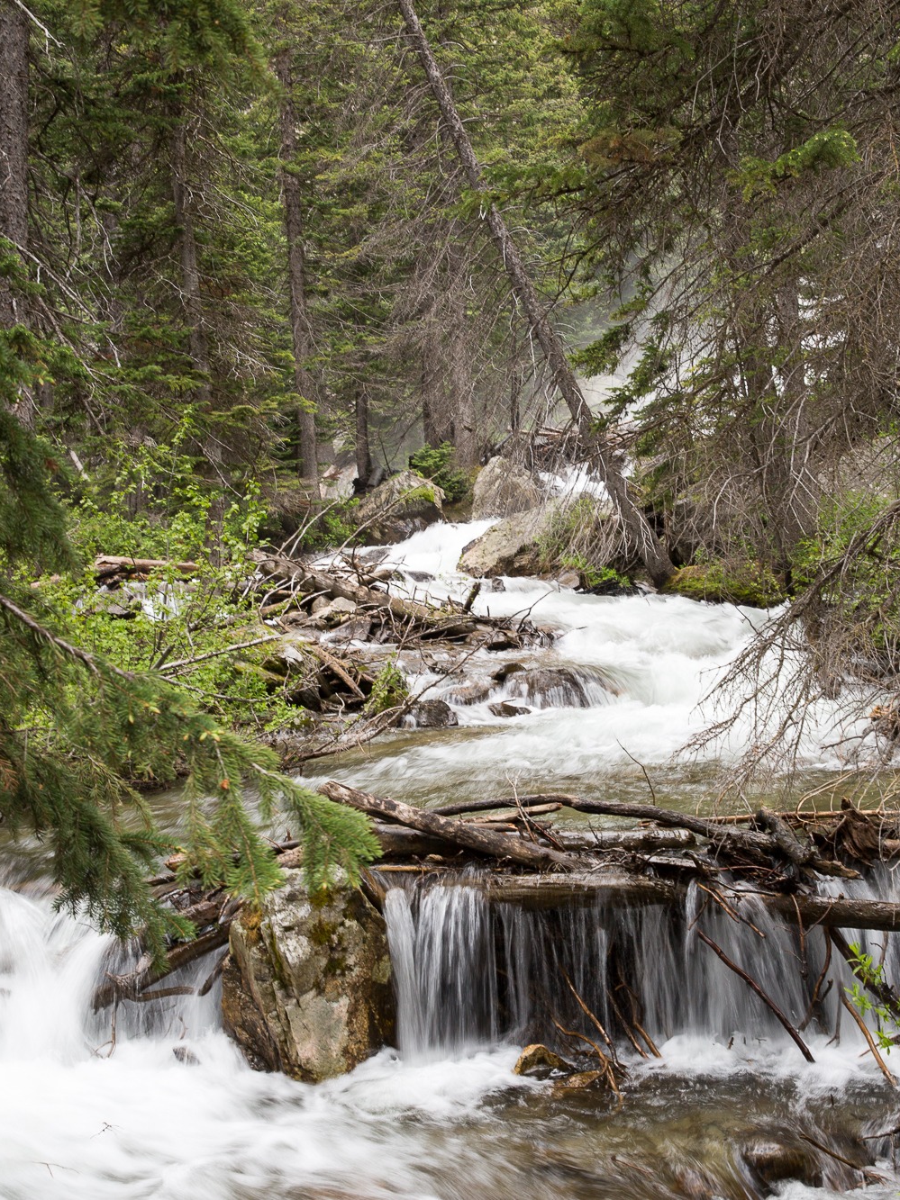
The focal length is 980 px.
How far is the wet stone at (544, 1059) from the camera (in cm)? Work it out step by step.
Edge pixels: (515, 1062), (576, 1071)
Real size: about 33.2 cm
Size in the image = sqrt((576 - 515)^2 + (1071 - 1062)^2) = 62 px
Distance = focal length * real size / size in the image = 980 * 33.2 / 62 = 524.8 cm
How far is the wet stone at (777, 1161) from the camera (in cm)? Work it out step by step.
Edge pixels: (743, 1161), (817, 1163)
Real size: about 33.4 cm
Size in the image = sqrt((817 - 743)^2 + (1163 - 1161)^2) = 74 px
Distance = focal length * real size / size in the image = 980 * 33.4 / 74 = 442.3 cm
